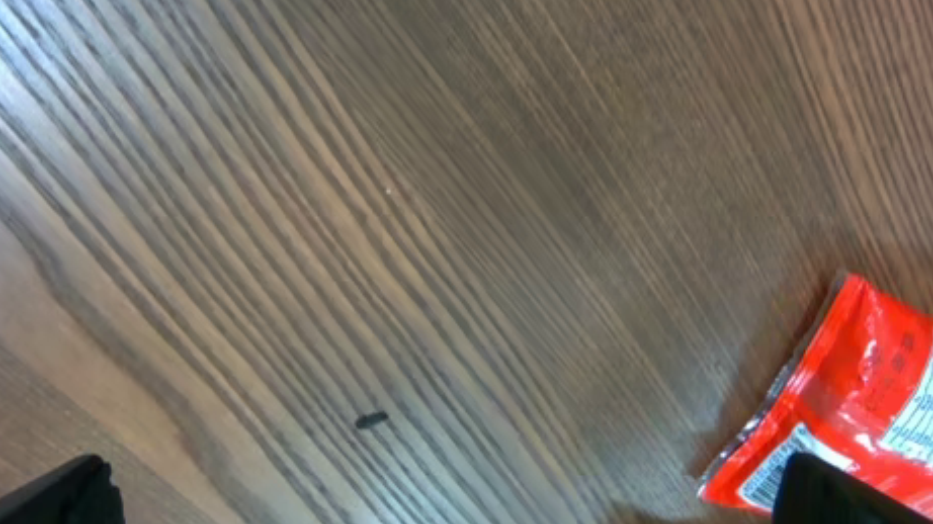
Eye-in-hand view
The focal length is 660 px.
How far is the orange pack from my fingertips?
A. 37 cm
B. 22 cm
B
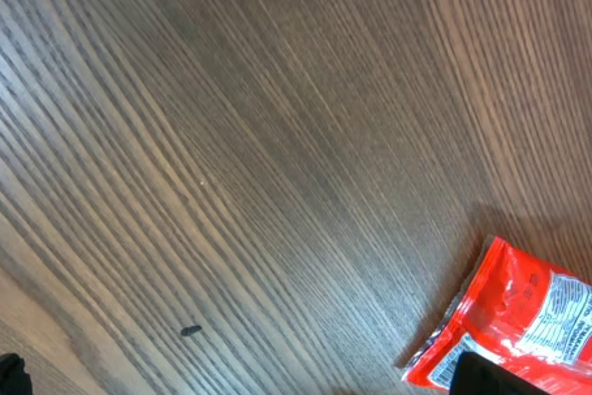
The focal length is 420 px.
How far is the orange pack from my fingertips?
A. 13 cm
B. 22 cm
B
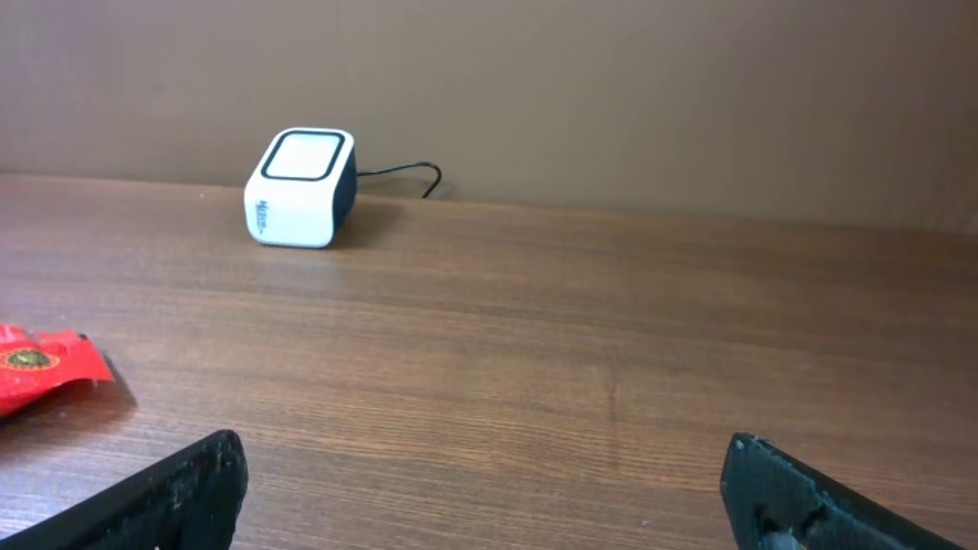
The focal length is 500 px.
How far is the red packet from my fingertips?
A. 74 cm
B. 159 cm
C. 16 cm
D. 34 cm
D
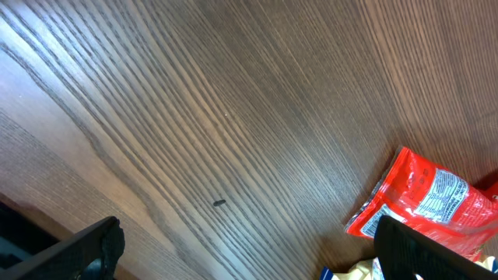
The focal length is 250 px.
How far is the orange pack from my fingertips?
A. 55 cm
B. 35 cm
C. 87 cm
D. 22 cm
D
